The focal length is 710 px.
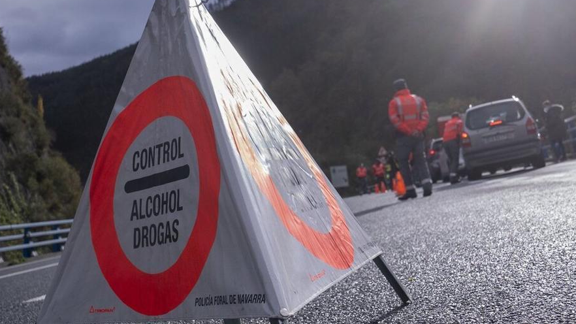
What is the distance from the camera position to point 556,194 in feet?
24.5

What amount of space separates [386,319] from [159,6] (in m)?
1.54

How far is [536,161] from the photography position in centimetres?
1572

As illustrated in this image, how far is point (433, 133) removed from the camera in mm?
56515

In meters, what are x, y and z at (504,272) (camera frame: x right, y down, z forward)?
(1.08, 0.55, 3.58)

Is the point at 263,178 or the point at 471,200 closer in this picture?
the point at 263,178

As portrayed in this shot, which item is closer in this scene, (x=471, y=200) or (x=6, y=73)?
(x=471, y=200)

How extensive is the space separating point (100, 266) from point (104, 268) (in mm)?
22

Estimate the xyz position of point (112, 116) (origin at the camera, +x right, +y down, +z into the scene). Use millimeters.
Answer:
(-651, -168, 2641)

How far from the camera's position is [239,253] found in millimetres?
2023

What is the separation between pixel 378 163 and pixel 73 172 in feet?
46.2

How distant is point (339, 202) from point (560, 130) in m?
17.2

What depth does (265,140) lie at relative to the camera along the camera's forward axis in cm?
248

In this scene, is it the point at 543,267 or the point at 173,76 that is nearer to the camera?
the point at 173,76

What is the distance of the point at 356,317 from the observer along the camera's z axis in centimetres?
308

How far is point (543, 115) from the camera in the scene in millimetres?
19666

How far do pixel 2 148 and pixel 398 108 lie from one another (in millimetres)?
15984

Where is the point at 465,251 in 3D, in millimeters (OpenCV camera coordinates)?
(1125, 570, 4543)

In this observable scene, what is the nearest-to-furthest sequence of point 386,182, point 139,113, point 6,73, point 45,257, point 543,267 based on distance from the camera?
point 139,113 → point 543,267 → point 45,257 → point 6,73 → point 386,182

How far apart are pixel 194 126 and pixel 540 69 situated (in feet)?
262

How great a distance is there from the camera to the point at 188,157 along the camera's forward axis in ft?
7.49

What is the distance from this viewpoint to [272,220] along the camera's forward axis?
2.13 metres

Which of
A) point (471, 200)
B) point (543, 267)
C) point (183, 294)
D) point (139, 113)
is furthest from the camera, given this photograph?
point (471, 200)
